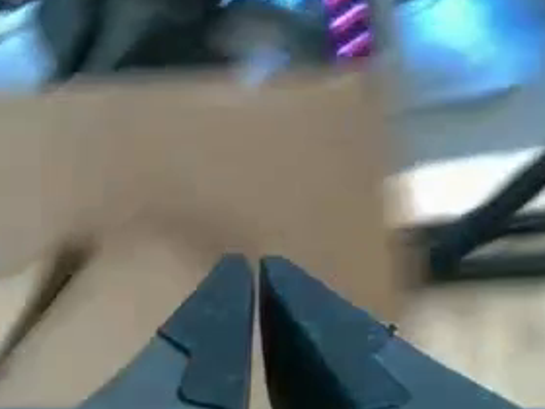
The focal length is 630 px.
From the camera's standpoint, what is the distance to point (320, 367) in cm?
7.2

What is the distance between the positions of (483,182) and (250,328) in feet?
2.040

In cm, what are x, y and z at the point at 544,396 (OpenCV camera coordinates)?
(20.4, 14.5, 50.7)

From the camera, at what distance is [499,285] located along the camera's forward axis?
1.961 feet

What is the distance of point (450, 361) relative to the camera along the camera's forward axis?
550 mm

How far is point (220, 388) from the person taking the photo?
2.45 inches

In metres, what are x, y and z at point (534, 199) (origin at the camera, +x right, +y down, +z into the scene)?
(0.225, -0.005, 0.576)

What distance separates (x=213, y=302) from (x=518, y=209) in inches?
21.71

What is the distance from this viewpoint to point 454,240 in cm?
61.0

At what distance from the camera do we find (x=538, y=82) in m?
2.384

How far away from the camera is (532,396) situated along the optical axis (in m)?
0.509

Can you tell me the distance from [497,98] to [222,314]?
2.470m

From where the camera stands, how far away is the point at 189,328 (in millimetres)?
75

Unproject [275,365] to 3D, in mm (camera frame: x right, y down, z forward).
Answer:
(0, 23, 92)

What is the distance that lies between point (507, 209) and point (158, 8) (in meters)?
0.431

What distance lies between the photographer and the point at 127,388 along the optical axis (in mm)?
61
